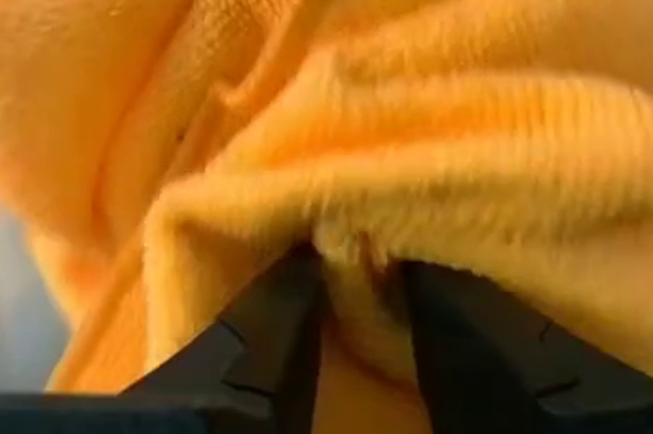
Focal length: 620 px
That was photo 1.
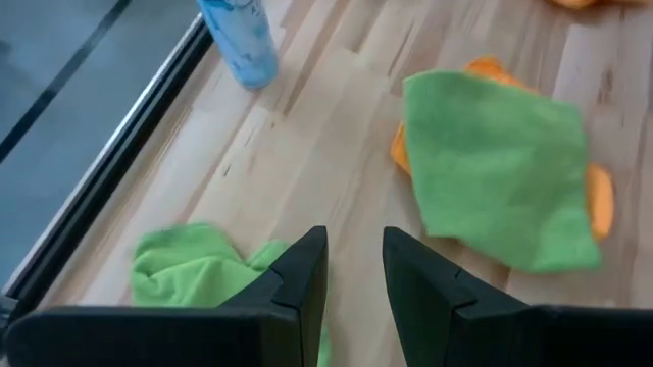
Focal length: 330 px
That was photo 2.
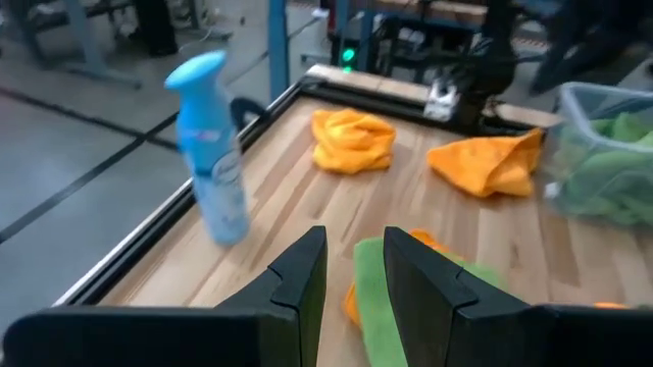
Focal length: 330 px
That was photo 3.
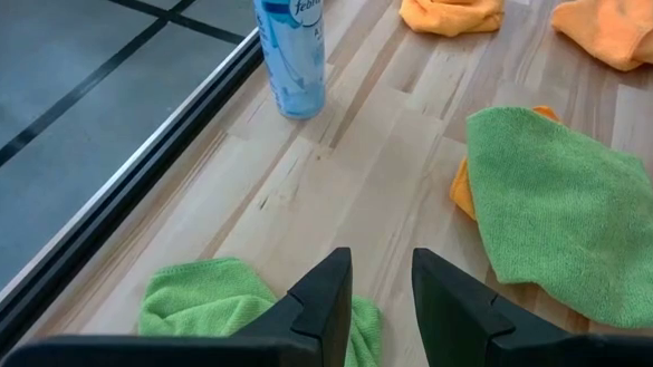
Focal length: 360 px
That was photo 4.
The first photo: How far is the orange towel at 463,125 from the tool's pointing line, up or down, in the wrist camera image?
up 3.0cm

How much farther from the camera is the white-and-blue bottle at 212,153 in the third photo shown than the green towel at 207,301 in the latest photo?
5.9cm

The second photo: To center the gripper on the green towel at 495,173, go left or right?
right

